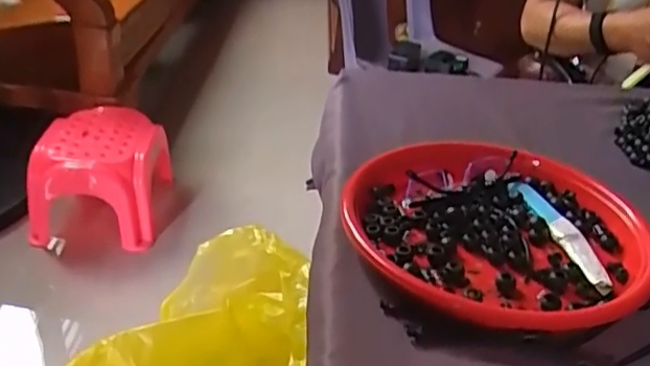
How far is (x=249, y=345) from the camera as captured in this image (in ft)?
2.00

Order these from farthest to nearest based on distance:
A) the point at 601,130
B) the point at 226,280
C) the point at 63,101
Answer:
the point at 63,101
the point at 601,130
the point at 226,280

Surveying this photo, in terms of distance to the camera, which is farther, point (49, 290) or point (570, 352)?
point (49, 290)

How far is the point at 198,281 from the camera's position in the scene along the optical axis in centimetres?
69.4

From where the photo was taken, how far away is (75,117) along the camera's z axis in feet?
4.69

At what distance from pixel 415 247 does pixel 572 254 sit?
5.17 inches

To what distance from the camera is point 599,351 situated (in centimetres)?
45.7

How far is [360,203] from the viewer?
59.3cm

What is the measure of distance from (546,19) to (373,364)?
100.4cm

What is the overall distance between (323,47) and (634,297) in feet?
7.82

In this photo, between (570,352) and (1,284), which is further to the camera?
(1,284)

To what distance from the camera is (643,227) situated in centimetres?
51.1

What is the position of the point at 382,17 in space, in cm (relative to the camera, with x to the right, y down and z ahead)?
(19.2, -54.8, 210.8)

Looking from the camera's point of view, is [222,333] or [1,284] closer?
[222,333]

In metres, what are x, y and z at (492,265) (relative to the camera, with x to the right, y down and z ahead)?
(0.137, 0.067, 0.520)

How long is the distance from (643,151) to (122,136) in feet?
3.55

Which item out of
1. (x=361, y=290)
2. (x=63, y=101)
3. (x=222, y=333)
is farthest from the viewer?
(x=63, y=101)

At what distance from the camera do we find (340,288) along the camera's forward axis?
1.641 ft

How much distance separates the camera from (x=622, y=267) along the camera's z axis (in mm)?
537

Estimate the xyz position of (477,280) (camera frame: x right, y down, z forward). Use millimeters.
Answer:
(121, 78, 507)

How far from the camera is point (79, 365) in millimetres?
535

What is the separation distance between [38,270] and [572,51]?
1.19 meters

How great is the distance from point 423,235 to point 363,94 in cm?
30.0
